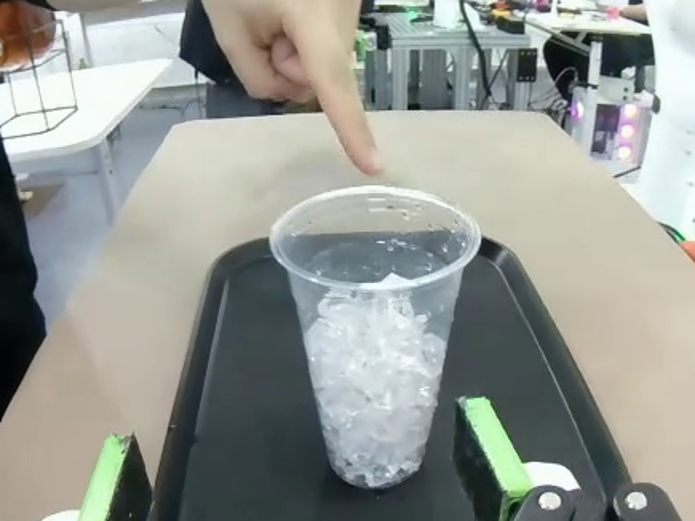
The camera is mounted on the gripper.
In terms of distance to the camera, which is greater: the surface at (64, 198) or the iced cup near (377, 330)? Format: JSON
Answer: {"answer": "surface at (64, 198)"}
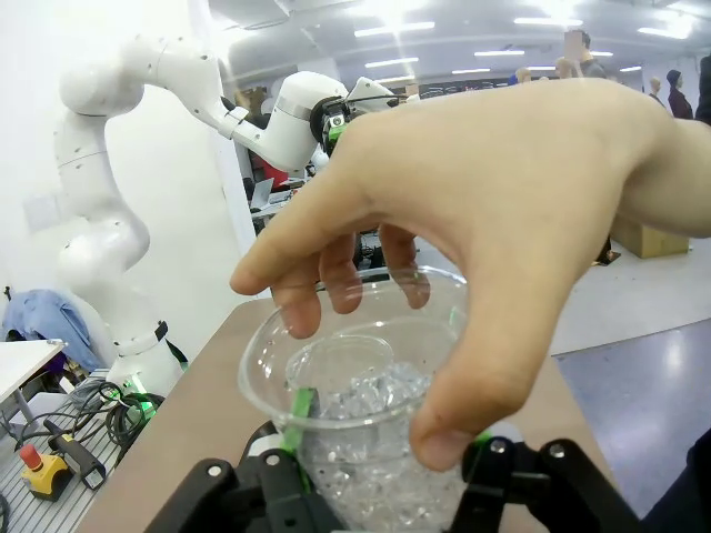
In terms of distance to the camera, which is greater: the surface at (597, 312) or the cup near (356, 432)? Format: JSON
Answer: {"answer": "surface at (597, 312)"}
